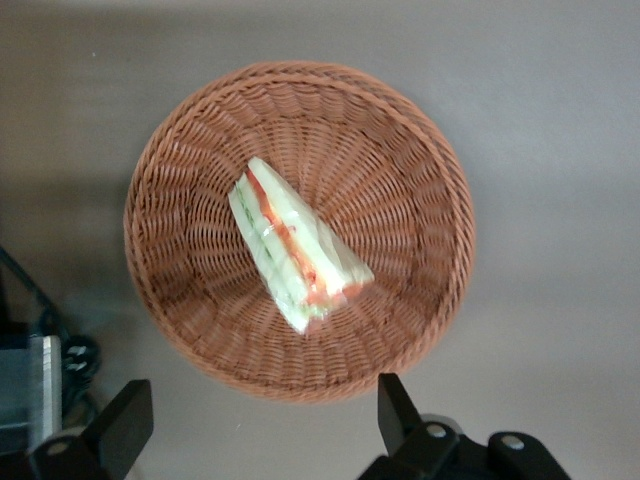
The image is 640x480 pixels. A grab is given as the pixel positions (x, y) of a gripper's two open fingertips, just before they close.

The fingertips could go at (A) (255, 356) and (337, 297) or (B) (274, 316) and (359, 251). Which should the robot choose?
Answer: B

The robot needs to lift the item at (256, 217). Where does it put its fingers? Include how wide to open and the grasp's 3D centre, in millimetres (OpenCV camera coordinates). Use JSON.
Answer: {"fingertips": [[254, 304], [343, 227]], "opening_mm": 88, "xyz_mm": [-18, 16, 280]}

